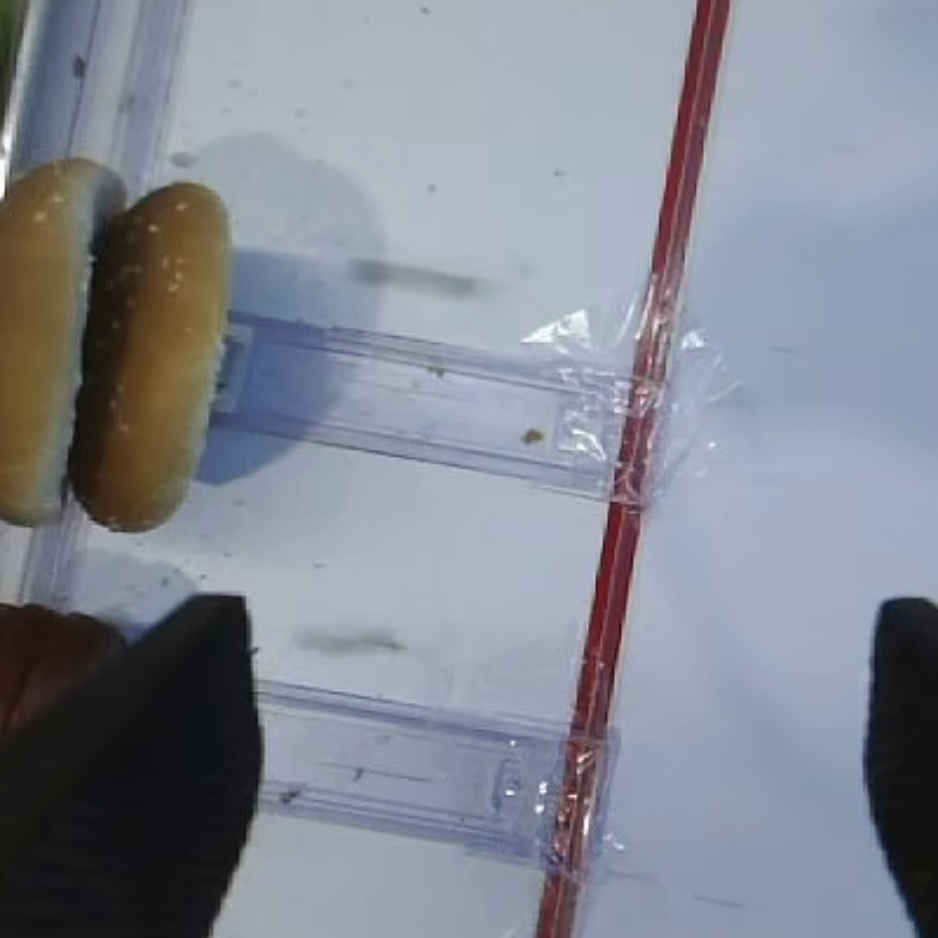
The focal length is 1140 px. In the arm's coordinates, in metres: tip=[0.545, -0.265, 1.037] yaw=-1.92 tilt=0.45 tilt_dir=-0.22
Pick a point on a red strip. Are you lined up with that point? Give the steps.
Red strip: pixel (676, 221)
Where the gripper would land: (601, 530)
Gap right in the picture ≈ 0.023 m
Gap up in the picture ≈ 0.096 m
Picture right, in the arm's axes = (cos(yaw), sin(yaw)) = (cos(-1.92), sin(-1.92)) = (-0.342, -0.940)
Picture up, in the arm's axes = (-sin(yaw), cos(yaw)) = (0.940, -0.342)
Move = gap right × picture right + gap up × picture up = 0.023 × (-0.342, -0.940) + 0.096 × (0.940, -0.342) = (0.082, -0.054) m
Goal = tip + move = (0.545, -0.265) + (0.082, -0.054) = (0.627, -0.319) m
Distance to move = √(0.082² + (-0.054)²) = 0.098 m
Lined up (within 0.02 m)? 0.098 ≥ 0.02, so no
